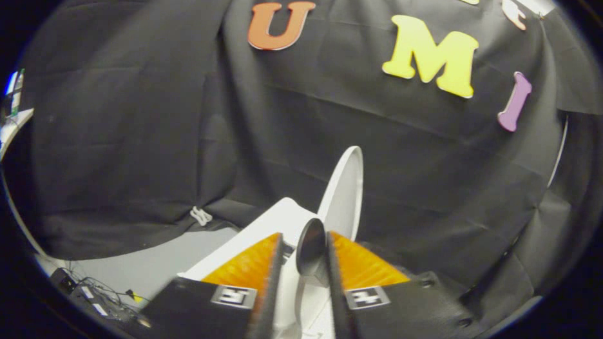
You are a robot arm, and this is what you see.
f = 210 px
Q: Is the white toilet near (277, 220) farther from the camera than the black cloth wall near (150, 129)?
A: no
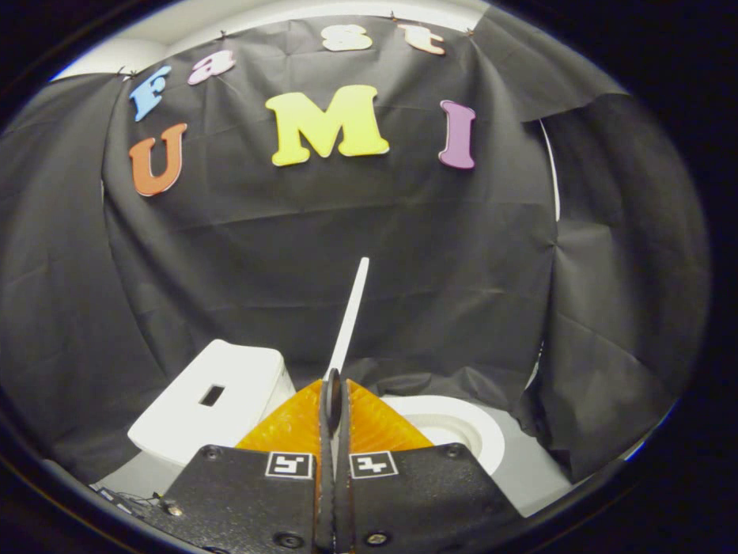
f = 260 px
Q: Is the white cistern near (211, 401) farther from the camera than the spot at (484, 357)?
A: no
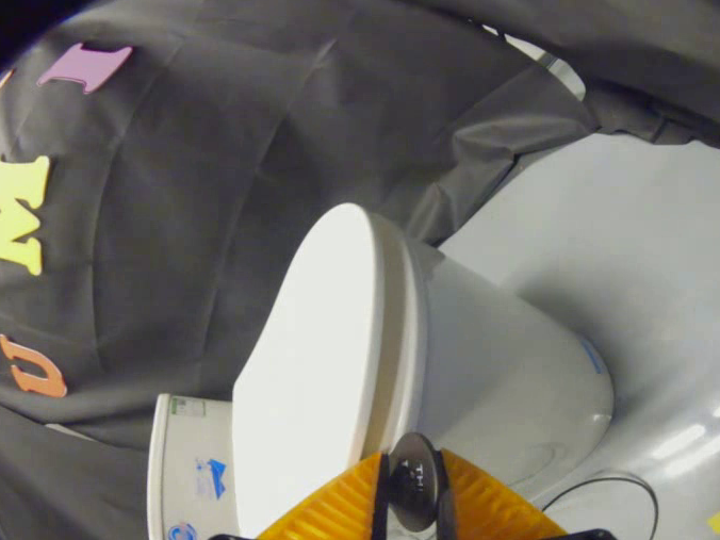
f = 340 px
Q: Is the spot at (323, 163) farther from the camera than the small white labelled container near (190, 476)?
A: yes
